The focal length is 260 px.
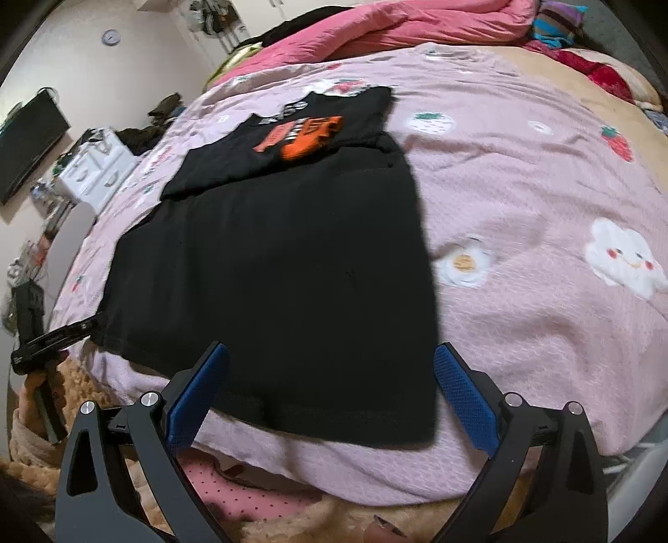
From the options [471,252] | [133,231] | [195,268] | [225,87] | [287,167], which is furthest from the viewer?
[225,87]

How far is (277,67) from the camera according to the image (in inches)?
23.55

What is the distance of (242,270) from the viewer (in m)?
0.186

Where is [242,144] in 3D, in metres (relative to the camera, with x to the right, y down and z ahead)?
(-0.144, -0.208, 0.356)

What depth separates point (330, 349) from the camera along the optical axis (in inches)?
5.19

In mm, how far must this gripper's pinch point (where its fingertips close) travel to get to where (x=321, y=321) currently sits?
18

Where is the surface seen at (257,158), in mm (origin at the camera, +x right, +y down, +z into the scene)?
(-96, -149, 295)

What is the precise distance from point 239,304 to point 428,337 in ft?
0.406

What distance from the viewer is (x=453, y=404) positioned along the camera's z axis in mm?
87

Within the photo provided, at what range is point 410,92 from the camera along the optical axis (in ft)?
1.026

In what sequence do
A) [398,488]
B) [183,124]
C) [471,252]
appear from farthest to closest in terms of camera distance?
[183,124]
[471,252]
[398,488]

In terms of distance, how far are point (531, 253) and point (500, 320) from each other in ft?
0.168

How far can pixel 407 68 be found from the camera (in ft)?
1.322

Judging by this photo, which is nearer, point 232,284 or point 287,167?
point 232,284

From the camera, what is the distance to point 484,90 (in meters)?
0.261

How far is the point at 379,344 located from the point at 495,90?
0.411m

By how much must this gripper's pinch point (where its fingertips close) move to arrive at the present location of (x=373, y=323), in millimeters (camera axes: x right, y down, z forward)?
(20, -11, 1)

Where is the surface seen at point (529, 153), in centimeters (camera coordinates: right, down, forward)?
(19.6, -12.1, 17.7)

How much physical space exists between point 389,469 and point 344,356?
6.6 centimetres

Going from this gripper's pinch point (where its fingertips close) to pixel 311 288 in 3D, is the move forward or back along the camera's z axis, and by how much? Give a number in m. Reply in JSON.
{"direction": "forward", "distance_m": 0.026}

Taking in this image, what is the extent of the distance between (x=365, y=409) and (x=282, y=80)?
85.4cm

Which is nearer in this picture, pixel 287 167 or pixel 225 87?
pixel 287 167

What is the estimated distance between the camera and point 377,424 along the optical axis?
0.108m

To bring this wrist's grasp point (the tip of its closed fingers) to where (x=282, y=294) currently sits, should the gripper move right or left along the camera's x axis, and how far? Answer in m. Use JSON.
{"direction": "left", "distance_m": 0.033}

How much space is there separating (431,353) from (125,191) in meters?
0.883

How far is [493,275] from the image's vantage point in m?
0.125

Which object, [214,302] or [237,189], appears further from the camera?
[237,189]
